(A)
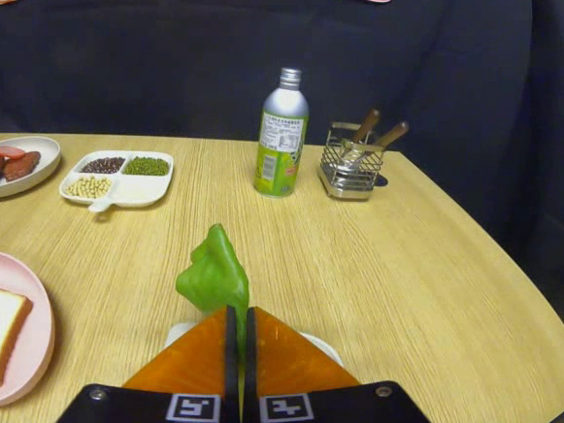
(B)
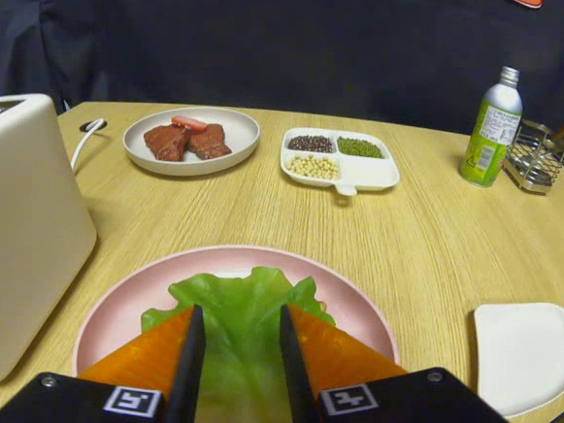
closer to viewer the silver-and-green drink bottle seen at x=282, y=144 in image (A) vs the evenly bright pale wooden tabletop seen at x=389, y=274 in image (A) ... evenly bright pale wooden tabletop
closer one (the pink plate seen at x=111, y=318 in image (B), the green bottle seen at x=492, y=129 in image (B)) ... pink plate
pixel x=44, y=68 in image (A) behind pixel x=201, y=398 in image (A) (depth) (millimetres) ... 486
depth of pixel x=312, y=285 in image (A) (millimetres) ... 326
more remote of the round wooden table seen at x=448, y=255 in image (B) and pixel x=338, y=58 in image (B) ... pixel x=338, y=58 in image (B)
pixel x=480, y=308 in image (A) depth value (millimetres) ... 305
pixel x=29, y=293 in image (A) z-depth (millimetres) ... 222
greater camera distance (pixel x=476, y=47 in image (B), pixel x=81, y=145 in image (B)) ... pixel x=476, y=47 in image (B)
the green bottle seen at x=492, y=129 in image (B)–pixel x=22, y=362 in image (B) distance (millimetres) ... 611
